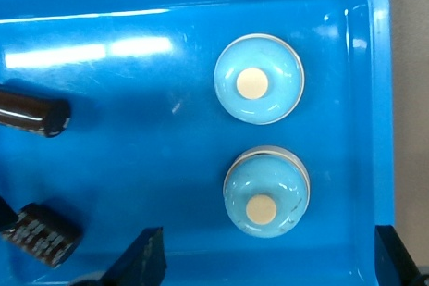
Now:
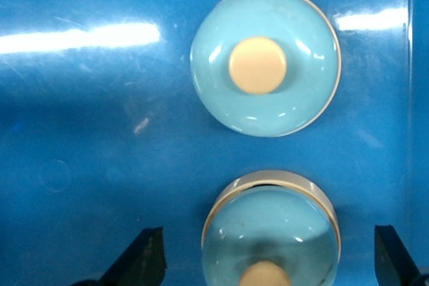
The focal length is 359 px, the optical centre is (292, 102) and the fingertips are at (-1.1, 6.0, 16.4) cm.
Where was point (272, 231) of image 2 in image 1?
[266, 179]
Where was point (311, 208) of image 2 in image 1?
[289, 167]
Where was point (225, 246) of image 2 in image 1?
[238, 188]
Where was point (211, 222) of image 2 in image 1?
[229, 176]
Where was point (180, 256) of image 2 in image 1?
[210, 202]
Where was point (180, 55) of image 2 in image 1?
[206, 74]
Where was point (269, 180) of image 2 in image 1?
[263, 151]
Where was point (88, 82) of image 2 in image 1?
[145, 89]
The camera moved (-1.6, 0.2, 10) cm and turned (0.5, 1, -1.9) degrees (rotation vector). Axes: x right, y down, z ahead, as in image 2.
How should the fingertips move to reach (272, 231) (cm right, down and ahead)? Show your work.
In image 1: (266, 179)
Lens distortion: small
With the camera's turn undone = (266, 179) rotated by (-0.5, -1, 1.9) degrees = (257, 181)
Shift in y = 181 - 231 = -50 px
Pixels from centre = 181 - 102 = 79 px
Depth = (focal length * move down - pixels from centre * move ahead) / shift = (359 * 0.2 - 79 * 10) / (-50) = (71.8 - 790) / (-50) = -718.2 / (-50) = 14.4 cm
Right of the camera = (x - centre x) * depth / focal length = (272 - 292) * 14.4 / 359 = -0.8 cm
Down from the camera = (y - centre y) * depth / focal length = (231 - 102) * 14.4 / 359 = 5.2 cm
From the fingertips = (right, down, depth) - fingertips = (-0.8, 5.2, 14.4) - (-1.1, 6.0, 16.4) = (0.3, -0.8, -2.0) cm
Between the fingers? yes
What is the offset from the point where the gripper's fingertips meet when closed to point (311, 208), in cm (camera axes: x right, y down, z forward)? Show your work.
In image 1: (289, 167)
Lens distortion: small
With the camera's turn undone = (289, 167) rotated by (-0.5, -1, 1.9) degrees = (281, 170)
Shift in y = 170 - 208 = -38 px
Pixels from centre = 170 - 102 = 68 px
Depth = (focal length * move down - pixels from centre * move ahead) / shift = (359 * 0.2 - 68 * 10) / (-38) = (71.8 - 680) / (-38) = -608.2 / (-38) = 16.0 cm
Right of the camera = (x - centre x) * depth / focal length = (311 - 292) * 16.0 / 359 = 0.8 cm
Down from the camera = (y - centre y) * depth / focal length = (208 - 102) * 16.0 / 359 = 4.7 cm
From the fingertips = (right, down, depth) - fingertips = (0.8, 4.7, 16.0) - (-1.1, 6.0, 16.4) = (1.9, -1.3, -0.4) cm
Between the fingers? maybe
